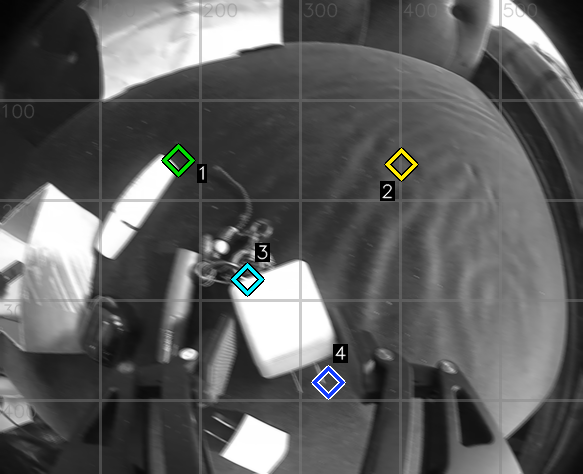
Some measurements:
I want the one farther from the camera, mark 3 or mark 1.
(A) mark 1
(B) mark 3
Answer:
(A) mark 1
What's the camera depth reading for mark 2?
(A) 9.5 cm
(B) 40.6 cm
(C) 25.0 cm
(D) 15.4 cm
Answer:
(D) 15.4 cm
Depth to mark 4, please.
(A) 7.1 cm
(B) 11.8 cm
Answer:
(B) 11.8 cm
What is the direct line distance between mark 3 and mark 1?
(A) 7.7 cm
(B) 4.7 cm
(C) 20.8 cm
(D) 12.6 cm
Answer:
(D) 12.6 cm
